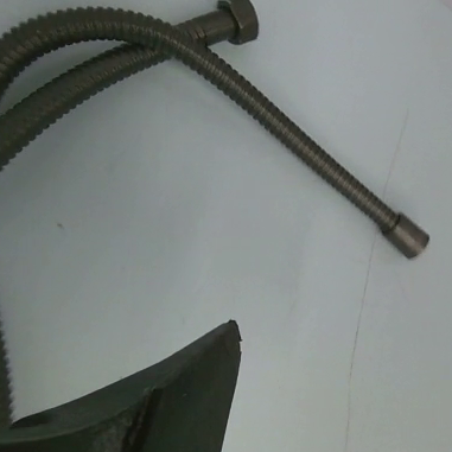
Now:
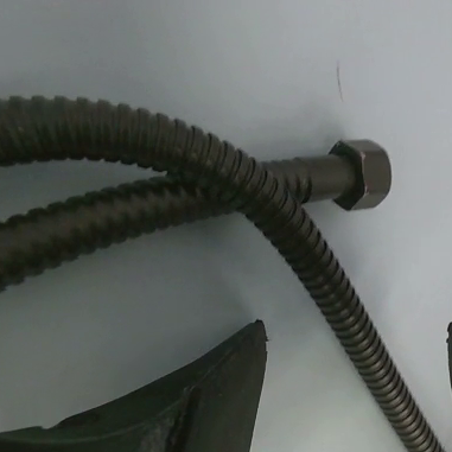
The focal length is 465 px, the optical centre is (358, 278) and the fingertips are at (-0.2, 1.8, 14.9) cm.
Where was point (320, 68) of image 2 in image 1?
out of view
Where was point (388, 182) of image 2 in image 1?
[254, 16]
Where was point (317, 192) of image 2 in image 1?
[213, 38]
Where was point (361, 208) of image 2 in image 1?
[247, 40]
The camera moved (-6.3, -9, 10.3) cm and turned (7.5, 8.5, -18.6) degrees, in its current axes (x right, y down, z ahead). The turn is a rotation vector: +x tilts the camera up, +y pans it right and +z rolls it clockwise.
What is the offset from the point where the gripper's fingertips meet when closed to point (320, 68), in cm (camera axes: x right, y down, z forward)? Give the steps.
Same point in image 1: out of view, so can't triangulate
Estimated depth ≈ 16.3 cm
Right of the camera = (x - centre x) × depth / focal length = (320 - 358) × 16.3 / 465 = -1.3 cm
Down from the camera = (y - centre y) × depth / focal length = (68 - 278) × 16.3 / 465 = -7.4 cm
Offset = (right, down, depth) - fingertips = (-1.3, -7.4, 16.3) - (-0.2, 1.8, 14.9) = (-1.1, -9.2, 1.4) cm
Would the fingertips close on that exact spot? no
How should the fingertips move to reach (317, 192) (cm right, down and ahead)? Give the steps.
Same point in image 1: (213, 38)
Lens distortion: small
Corrected for the turn = (213, 38) rotated by (-7.5, -8.5, 18.6) degrees = (222, 58)
Disparity in y = 58 - 192 = -134 px
Pixels from centre = 58 - 278 = -220 px
Depth = (focal length × move down - pixels from centre × move ahead) / disparity = (465 × (-9) - (-220) × 10.3) / (-134) = (-4185 - (-2266)) / (-134) = -1919 / (-134) = 14.3 cm
Right of the camera = (x - centre x) × depth / focal length = (317 - 358) × 14.3 / 465 = -1.3 cm
Down from the camera = (y - centre y) × depth / focal length = (192 - 278) × 14.3 / 465 = -2.6 cm
Offset = (right, down, depth) - fingertips = (-1.3, -2.6, 14.3) - (-0.2, 1.8, 14.9) = (-1.1, -4.4, -0.6) cm
Would the fingertips close on that exact spot? no
